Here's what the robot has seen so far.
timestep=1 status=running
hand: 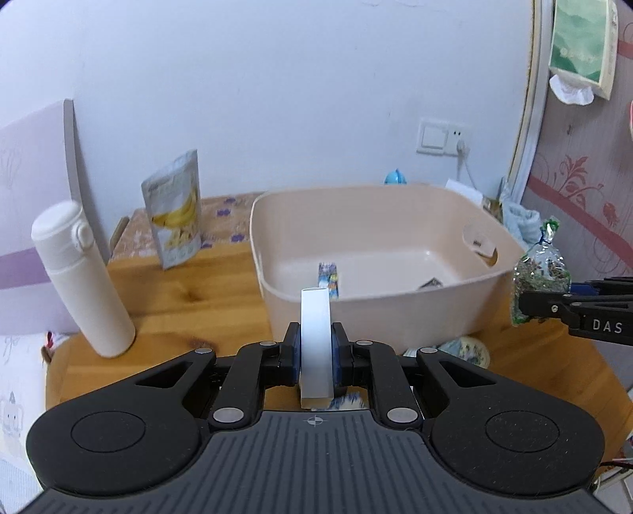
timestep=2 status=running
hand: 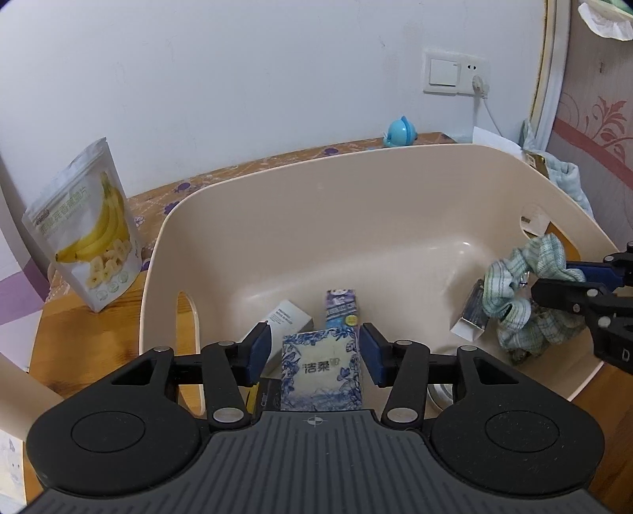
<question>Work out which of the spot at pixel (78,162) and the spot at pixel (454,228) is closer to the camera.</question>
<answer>The spot at pixel (78,162)</answer>
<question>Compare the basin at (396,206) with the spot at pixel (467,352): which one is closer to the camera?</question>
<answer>The spot at pixel (467,352)</answer>
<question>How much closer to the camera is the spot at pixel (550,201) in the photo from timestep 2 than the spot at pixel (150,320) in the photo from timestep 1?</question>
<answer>144 mm</answer>
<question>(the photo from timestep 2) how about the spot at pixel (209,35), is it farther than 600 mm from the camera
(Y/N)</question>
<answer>N</answer>
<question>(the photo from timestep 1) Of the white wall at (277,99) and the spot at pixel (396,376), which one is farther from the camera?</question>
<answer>The white wall at (277,99)</answer>
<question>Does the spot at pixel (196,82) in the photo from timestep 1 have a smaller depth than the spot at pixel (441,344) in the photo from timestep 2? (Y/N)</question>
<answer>N</answer>
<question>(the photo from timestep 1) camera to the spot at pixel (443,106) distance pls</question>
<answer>Approximately 615 mm</answer>
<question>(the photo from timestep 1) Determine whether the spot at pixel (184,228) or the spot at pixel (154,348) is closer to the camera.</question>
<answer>The spot at pixel (154,348)</answer>
